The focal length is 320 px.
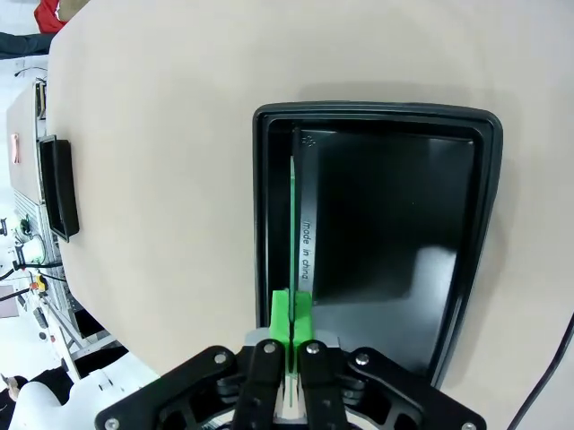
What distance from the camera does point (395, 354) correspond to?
0.665 ft

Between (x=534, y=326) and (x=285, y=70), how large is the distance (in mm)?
234

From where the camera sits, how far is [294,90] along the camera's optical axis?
0.205 m

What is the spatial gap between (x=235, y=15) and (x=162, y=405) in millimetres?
259

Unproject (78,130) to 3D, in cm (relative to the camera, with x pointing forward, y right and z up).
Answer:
(42.2, -33.4, 15.0)

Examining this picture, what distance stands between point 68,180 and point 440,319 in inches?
22.21

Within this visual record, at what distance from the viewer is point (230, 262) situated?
0.277 meters

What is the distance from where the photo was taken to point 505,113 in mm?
136

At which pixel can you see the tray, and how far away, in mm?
(485, 179), 127 mm

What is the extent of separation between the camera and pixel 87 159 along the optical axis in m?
0.414

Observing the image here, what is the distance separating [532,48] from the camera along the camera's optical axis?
0.116m

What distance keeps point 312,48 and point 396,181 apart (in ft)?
0.339

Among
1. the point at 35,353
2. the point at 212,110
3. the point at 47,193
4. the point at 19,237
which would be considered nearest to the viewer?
the point at 212,110

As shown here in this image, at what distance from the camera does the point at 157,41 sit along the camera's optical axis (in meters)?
0.273

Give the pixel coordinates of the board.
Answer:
(299, 215)

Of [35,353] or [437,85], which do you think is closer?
[437,85]

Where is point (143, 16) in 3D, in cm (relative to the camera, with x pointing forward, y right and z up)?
(28.0, -16.0, 23.2)

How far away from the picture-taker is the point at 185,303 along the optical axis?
33.5 centimetres

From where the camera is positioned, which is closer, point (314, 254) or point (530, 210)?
point (530, 210)
